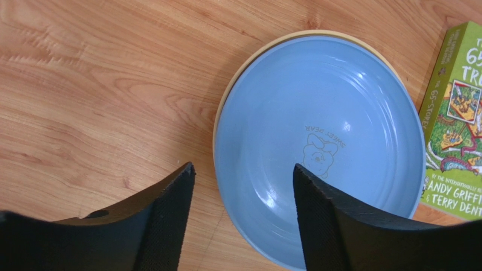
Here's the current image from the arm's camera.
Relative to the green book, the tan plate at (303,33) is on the left in the image.
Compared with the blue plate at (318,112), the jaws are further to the left in the image.
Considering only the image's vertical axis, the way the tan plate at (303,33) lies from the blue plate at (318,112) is up.
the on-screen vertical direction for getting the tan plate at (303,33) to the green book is down
